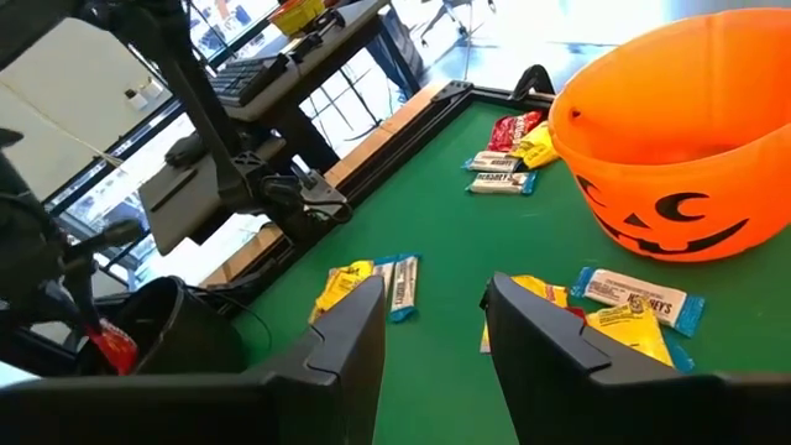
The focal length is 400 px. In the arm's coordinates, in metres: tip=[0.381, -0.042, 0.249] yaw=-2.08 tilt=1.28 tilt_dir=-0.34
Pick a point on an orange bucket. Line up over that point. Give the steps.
Orange bucket: pixel (680, 148)
Spot straight below the gripper: below the image
Offset right in the image: about 0.169 m
Offset up in the image: about 0.268 m
Image right, in the arm's axes = (cos(yaw), sin(yaw)) = (cos(-2.08), sin(-2.08)) = (-0.487, -0.873)
Image up, in the arm's axes = (-sin(yaw), cos(yaw)) = (0.873, -0.487)
Move = offset right * image right + offset up * image up = 0.169 * (-0.487, -0.873) + 0.268 * (0.873, -0.487) = (0.152, -0.278) m
Goal = tip + move = (0.381, -0.042) + (0.152, -0.278) = (0.533, -0.320) m
Length of the move = sqrt(0.152^2 + (-0.278)^2) = 0.317 m
Lined up before the move (within 0.02 m)? 0.317 >= 0.02, so no
